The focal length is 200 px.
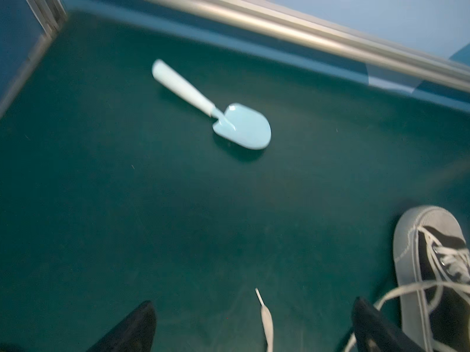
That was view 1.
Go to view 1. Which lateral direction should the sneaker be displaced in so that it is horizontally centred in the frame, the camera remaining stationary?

left

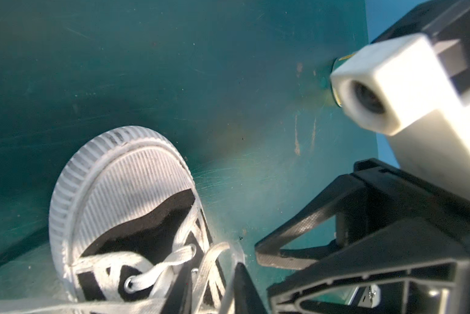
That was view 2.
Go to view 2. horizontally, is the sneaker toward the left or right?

left

